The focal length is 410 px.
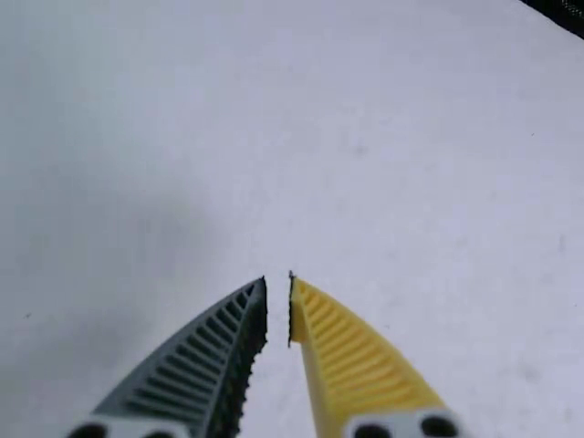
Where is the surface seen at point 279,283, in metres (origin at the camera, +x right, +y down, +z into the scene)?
(-0.005, 0.028, 0.180)

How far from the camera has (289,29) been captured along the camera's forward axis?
0.736 feet

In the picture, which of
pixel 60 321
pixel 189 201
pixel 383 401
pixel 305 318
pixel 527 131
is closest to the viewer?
pixel 383 401

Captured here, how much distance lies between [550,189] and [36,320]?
258mm

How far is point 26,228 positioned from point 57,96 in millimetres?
61

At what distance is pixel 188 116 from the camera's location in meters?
0.194

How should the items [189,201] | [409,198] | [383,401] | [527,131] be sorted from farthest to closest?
[527,131], [409,198], [189,201], [383,401]

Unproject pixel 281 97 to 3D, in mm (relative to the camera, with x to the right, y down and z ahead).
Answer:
(-5, -62, 209)

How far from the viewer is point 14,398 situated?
0.146 m

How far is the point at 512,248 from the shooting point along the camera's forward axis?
0.700 ft

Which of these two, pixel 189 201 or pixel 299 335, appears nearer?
pixel 299 335

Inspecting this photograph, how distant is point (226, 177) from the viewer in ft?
0.621

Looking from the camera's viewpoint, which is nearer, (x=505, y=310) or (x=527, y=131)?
(x=505, y=310)

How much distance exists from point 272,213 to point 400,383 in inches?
4.42

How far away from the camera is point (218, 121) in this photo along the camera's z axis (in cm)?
19.7

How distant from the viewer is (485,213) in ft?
0.710

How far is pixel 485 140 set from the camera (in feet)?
0.758

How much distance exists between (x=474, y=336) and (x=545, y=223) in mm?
79

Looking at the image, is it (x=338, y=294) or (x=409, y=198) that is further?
(x=409, y=198)

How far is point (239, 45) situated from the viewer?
0.214m

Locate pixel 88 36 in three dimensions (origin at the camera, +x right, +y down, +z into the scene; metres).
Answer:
(-0.096, -0.087, 0.195)

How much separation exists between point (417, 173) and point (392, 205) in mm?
24

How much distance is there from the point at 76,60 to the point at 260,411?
17.4cm
